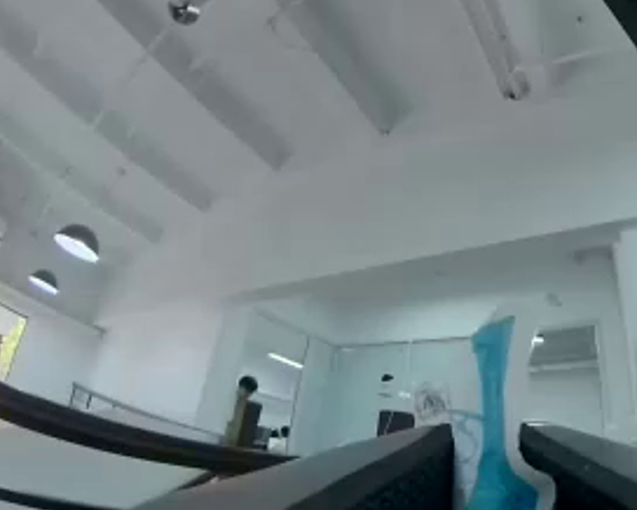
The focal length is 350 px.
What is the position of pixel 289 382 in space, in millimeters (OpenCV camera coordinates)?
(-480, 1795, 5167)

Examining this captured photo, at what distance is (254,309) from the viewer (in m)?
4.759

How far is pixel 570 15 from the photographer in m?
1.962

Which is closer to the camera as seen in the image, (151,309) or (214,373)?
(214,373)

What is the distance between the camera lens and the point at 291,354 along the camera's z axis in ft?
17.295

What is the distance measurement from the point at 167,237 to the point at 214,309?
2469 millimetres

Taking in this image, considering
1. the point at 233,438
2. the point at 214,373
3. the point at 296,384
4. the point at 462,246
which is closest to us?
the point at 462,246

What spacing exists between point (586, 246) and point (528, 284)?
219.9 cm

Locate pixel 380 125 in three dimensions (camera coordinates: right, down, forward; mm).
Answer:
(583, -1368, 3624)

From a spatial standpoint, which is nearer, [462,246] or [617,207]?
[617,207]

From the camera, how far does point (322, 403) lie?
16.869 ft

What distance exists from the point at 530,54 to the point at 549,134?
75.7 cm

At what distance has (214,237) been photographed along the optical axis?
16.664 ft

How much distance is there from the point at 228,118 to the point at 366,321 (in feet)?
10.511

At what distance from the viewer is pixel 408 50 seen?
2920 millimetres

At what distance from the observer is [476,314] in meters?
4.084

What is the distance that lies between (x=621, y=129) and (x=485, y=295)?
2752 millimetres

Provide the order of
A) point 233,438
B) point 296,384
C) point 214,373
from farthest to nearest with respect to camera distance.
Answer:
point 296,384
point 214,373
point 233,438

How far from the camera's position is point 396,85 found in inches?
130.28

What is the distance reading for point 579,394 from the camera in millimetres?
3345

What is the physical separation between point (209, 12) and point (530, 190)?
3.321 metres

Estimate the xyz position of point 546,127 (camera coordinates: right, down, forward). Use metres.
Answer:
(1.707, -1.057, 2.287)

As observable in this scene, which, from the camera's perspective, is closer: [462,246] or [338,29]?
[462,246]
